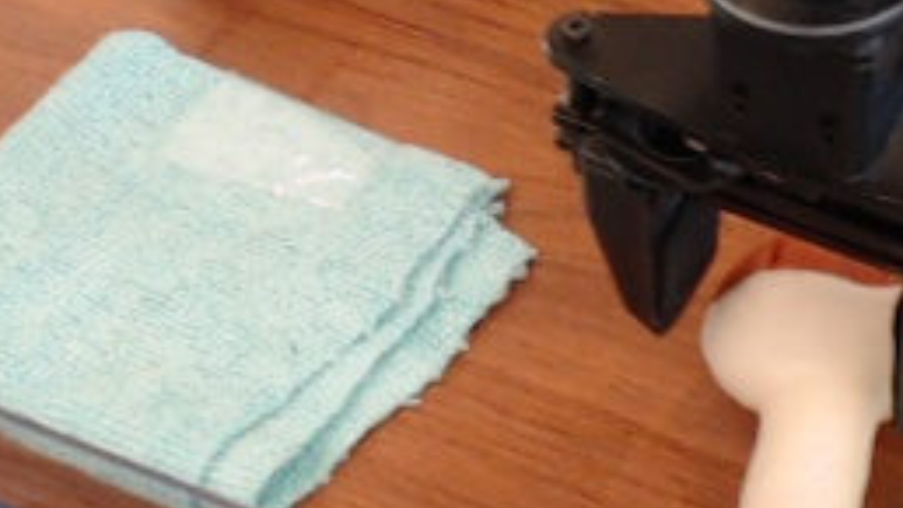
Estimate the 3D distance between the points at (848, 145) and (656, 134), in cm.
5.2
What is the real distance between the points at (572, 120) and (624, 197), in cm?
1.9
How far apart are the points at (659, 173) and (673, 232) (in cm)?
2.3
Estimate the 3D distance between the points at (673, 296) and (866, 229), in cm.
5.8
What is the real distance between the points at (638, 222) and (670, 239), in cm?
1.7
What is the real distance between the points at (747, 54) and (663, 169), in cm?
4.9
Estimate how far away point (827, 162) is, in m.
0.350
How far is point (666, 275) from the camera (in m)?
0.407
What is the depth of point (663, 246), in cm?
39.8
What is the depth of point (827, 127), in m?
0.343
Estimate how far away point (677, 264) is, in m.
0.410
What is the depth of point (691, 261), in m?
0.418
